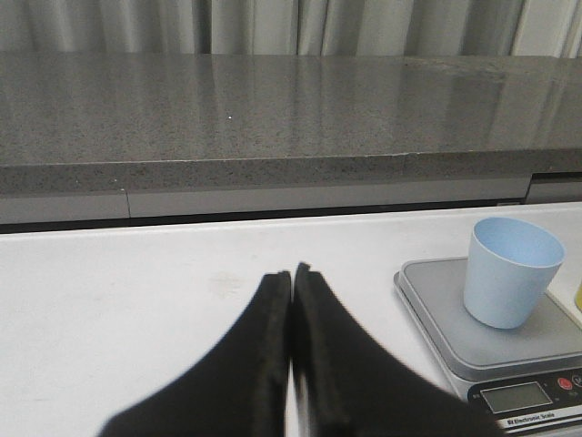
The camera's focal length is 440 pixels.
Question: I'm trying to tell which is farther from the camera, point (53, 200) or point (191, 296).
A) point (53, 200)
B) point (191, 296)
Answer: A

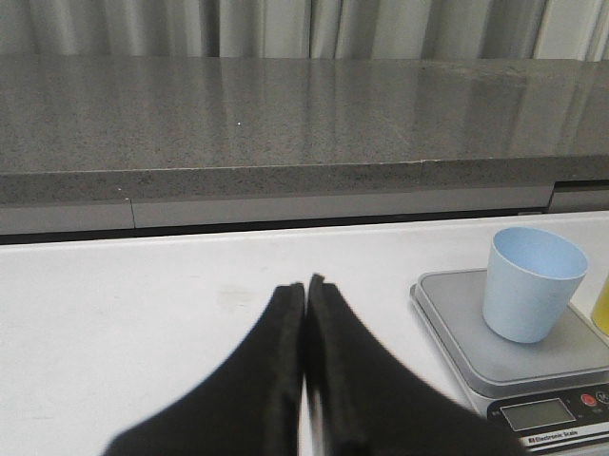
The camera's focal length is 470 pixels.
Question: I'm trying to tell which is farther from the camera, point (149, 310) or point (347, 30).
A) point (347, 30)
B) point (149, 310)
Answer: A

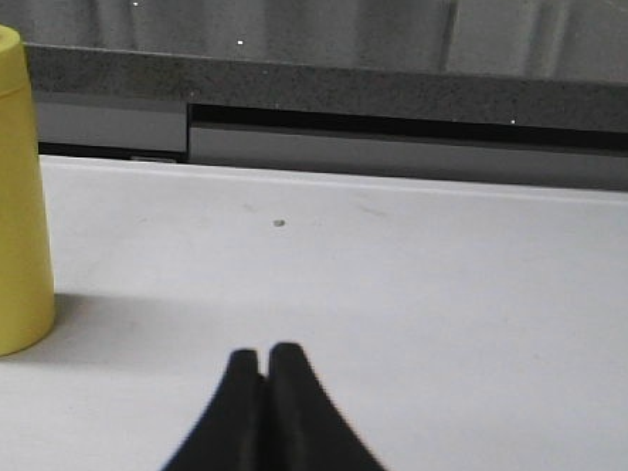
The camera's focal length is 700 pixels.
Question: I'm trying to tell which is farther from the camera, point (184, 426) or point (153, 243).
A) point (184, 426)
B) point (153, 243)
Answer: B

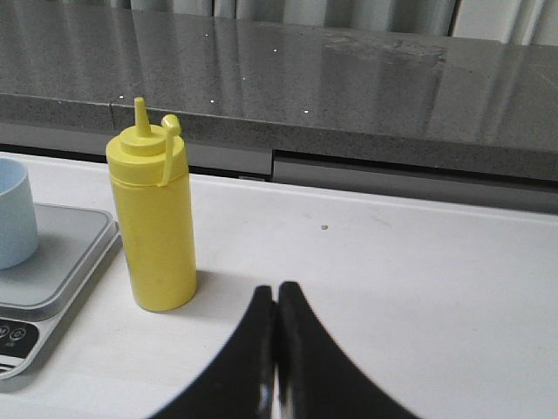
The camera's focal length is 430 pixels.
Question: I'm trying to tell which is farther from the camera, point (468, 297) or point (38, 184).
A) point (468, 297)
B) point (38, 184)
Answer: B

